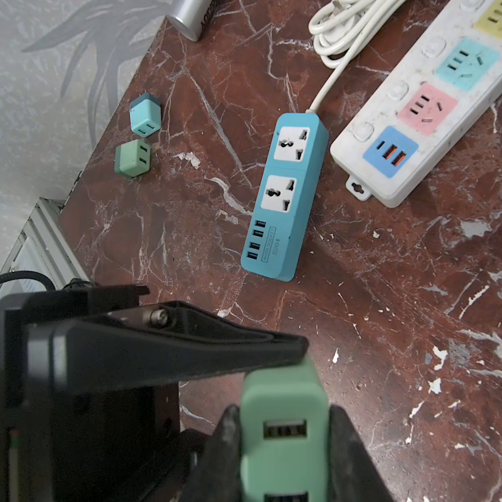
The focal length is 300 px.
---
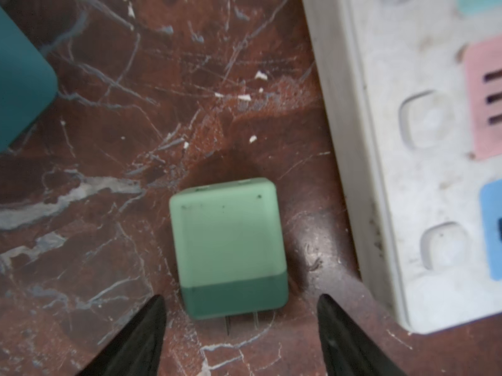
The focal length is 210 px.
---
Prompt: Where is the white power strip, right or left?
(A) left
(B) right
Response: B

